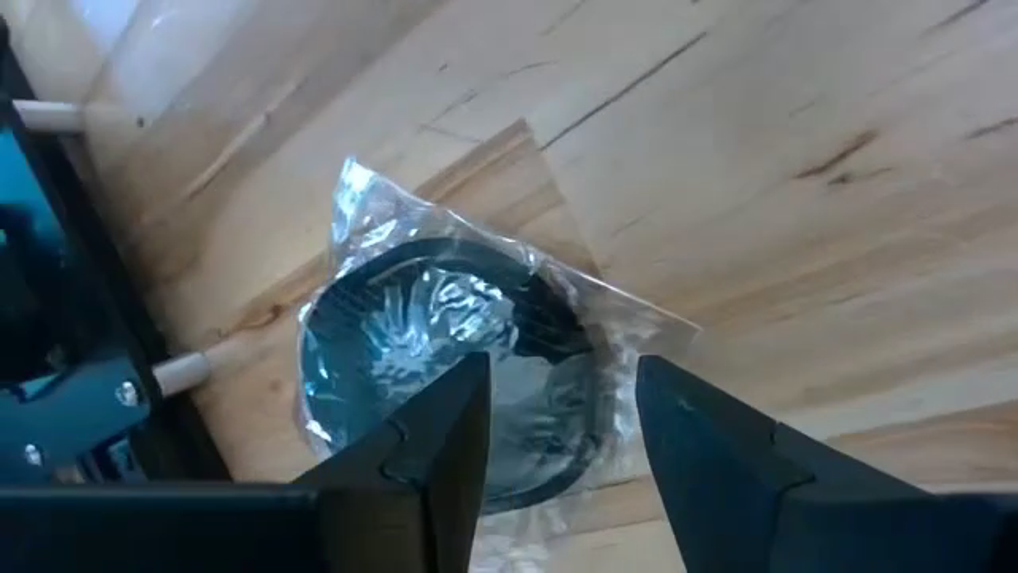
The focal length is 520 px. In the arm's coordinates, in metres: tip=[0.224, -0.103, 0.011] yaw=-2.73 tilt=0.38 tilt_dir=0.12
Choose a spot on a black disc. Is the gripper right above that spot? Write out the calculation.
Black disc: at (533, 405)
Where the gripper would land: (574, 360)
Offset right in the image ≈ -0.009 m
Offset up in the image ≈ -0.011 m
Image right, in the arm's axes = (cos(yaw), sin(yaw)) = (cos(-2.73), sin(-2.73)) = (-0.916, -0.400)
Image up, in the arm's axes = (-sin(yaw), cos(yaw)) = (0.400, -0.916)
Move = offset right × image right + offset up × image up = -0.009 × (-0.916, -0.400) + (-0.011) × (0.400, -0.916) = (0.004, 0.014) m
New position = tip + move = (0.224, -0.103) + (0.004, 0.014) = (0.228, -0.089) m
Length of the move = √(0.004² + 0.014²) = 0.015 m
Lined up (within 0.02 m)? 0.015 < 0.02, so yes
